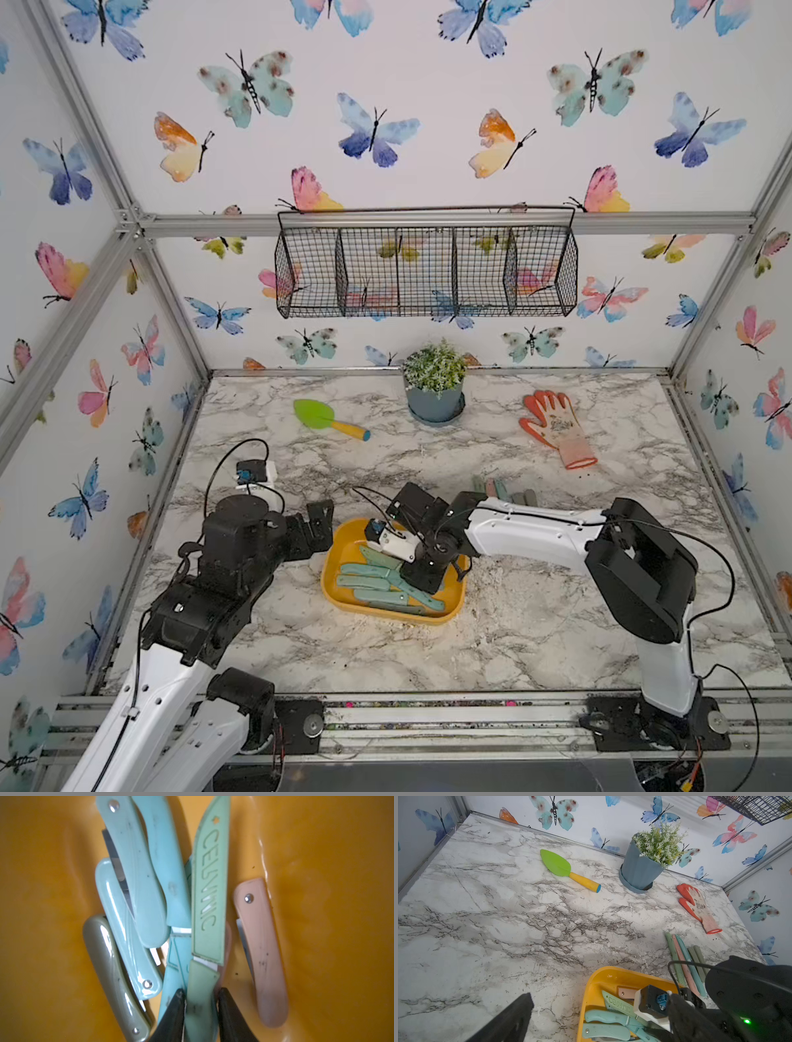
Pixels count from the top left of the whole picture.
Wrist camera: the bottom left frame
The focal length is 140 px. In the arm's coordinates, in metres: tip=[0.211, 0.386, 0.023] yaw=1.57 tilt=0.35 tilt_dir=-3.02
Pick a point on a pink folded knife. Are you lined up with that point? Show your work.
Pink folded knife: pixel (262, 949)
Where the gripper would land: (198, 996)
Error right in the image ≈ 0.042 m
Error up in the image ≈ 0.032 m
Image right, in the arm's axes = (cos(yaw), sin(yaw)) = (cos(1.57), sin(1.57)) = (0.001, 1.000)
Image up, in the arm's axes = (-sin(yaw), cos(yaw)) = (-1.000, 0.001)
Move = error right * image right + error up * image up = 0.042 * (0.001, 1.000) + 0.032 * (-1.000, 0.001) = (-0.032, 0.042) m
Goal = tip + move = (0.211, 0.386) + (-0.032, 0.042) = (0.179, 0.428) m
Distance to move = sqrt((-0.032)^2 + 0.042^2) = 0.053 m
Lined up (within 0.02 m)? 0.053 >= 0.02, so no
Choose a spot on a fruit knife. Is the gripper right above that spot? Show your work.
Fruit knife: pixel (208, 891)
Where the gripper would land: (198, 996)
Error right in the image ≈ 0.006 m
Error up in the image ≈ 0.066 m
Image right, in the arm's axes = (cos(yaw), sin(yaw)) = (cos(1.57), sin(1.57)) = (0.001, 1.000)
Image up, in the arm's axes = (-sin(yaw), cos(yaw)) = (-1.000, 0.001)
Move = error right * image right + error up * image up = 0.006 * (0.001, 1.000) + 0.066 * (-1.000, 0.001) = (-0.066, 0.006) m
Goal = tip + move = (0.211, 0.386) + (-0.066, 0.006) = (0.145, 0.392) m
Distance to move = sqrt((-0.066)^2 + 0.006^2) = 0.066 m
Lined up (within 0.02 m)? 0.066 >= 0.02, so no
